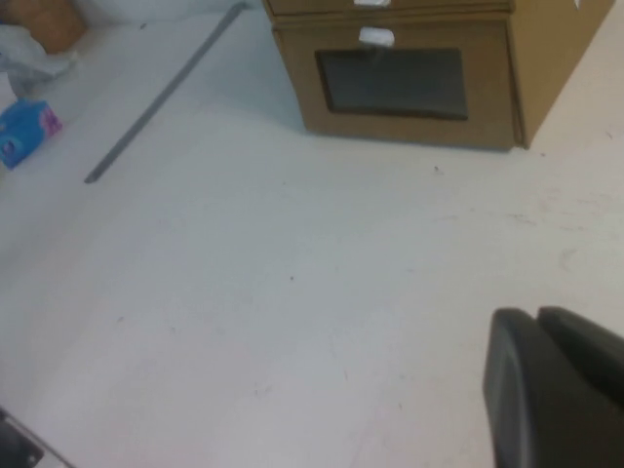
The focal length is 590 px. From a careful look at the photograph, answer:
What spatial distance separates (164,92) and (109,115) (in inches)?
4.37

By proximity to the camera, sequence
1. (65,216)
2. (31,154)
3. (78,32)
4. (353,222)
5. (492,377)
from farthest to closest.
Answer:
1. (78,32)
2. (31,154)
3. (65,216)
4. (353,222)
5. (492,377)

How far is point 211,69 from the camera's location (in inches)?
41.08

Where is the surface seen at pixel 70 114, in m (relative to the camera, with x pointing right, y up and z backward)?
(-0.445, 0.241, -1.133)

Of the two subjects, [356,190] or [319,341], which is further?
[356,190]

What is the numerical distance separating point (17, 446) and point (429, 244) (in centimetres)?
41.3

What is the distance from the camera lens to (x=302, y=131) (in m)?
0.776

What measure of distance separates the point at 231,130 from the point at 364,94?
0.264 meters

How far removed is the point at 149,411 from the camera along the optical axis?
51.7 centimetres

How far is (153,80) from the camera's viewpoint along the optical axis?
1.110 meters

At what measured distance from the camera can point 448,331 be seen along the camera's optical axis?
0.466 m

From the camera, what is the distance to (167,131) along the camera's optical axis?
3.032ft

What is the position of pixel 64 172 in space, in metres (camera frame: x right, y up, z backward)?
(-0.384, 0.110, -0.953)

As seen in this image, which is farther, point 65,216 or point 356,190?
point 65,216

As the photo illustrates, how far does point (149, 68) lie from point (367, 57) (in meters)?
0.681

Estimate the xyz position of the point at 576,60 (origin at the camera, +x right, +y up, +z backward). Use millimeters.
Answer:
(297, 196, -649)

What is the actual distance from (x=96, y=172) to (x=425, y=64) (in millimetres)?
548

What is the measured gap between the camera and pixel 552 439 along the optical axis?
0.154 feet

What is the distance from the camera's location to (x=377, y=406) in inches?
17.33

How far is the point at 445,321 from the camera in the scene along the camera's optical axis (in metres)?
0.474

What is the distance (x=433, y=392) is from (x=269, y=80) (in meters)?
0.629

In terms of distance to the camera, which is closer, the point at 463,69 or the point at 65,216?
the point at 463,69

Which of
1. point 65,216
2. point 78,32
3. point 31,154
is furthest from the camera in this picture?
point 78,32
